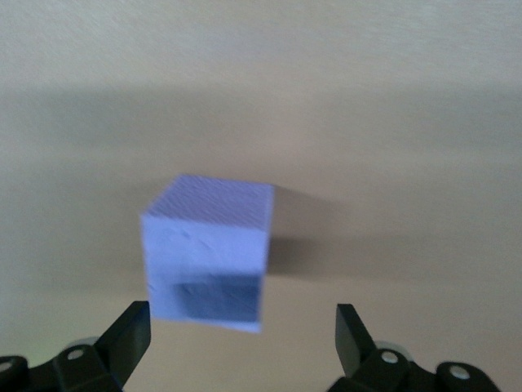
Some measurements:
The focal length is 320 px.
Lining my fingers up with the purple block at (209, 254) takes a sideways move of 1.5cm left.
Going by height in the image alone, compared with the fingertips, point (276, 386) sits lower.
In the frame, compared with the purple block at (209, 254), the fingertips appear lower.
